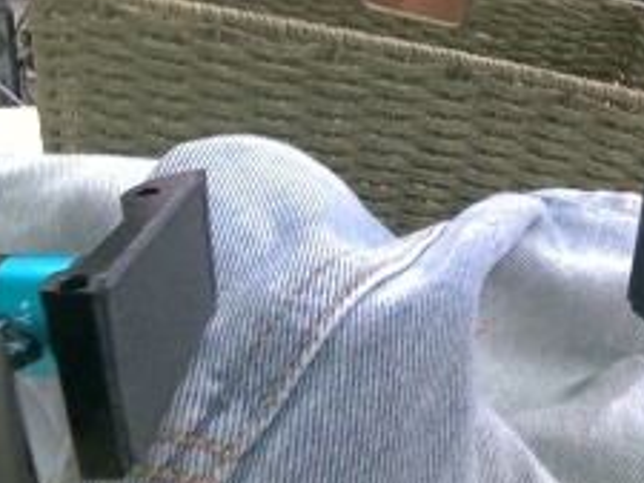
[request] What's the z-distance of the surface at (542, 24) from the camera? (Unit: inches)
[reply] 19.1 inches
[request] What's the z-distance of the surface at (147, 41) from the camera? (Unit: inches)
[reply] 10.9 inches
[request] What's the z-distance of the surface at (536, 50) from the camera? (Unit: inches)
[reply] 19.6 inches
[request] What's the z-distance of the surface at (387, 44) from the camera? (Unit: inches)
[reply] 10.5 inches
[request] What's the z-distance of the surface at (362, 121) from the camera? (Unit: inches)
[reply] 11.4 inches
